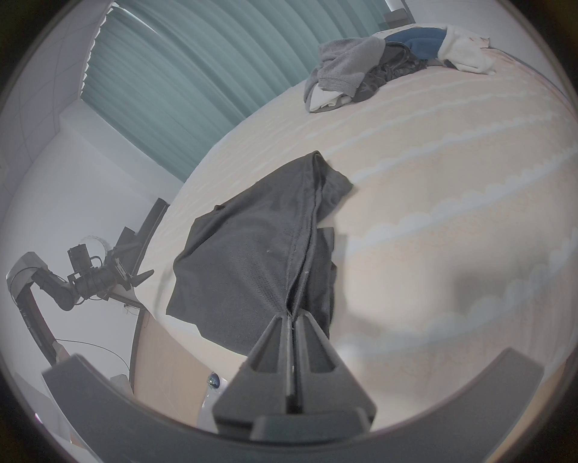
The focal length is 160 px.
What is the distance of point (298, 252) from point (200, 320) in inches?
6.33

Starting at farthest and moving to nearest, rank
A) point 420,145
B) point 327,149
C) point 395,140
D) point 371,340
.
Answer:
1. point 327,149
2. point 395,140
3. point 420,145
4. point 371,340

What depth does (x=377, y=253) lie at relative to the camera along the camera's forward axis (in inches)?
4.21

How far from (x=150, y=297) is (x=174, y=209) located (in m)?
0.569

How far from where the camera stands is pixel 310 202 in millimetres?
147

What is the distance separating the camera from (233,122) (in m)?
1.438

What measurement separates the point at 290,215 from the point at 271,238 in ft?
0.098

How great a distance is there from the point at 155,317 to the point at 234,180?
1.341 feet

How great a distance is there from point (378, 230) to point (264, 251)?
104 millimetres

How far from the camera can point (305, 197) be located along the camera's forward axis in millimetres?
155

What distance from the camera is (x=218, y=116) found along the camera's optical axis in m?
1.371

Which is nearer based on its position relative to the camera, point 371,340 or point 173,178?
point 371,340

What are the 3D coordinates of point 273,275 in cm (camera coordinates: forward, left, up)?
(13.0, 1.3, -3.7)

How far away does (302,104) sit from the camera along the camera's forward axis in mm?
423

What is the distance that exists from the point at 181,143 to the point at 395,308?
8.155 ft

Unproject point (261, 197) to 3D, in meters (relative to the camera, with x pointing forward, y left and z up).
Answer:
(0.203, 0.035, 0.045)

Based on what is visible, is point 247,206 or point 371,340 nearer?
point 371,340

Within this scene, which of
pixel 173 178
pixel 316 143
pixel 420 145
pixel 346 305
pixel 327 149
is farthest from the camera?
pixel 173 178

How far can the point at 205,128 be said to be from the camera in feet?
4.907

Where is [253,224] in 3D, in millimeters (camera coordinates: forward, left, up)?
(181, 41, 9)

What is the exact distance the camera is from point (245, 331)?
4.99 inches

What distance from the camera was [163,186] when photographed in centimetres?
199.9

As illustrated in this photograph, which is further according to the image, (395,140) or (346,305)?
(395,140)
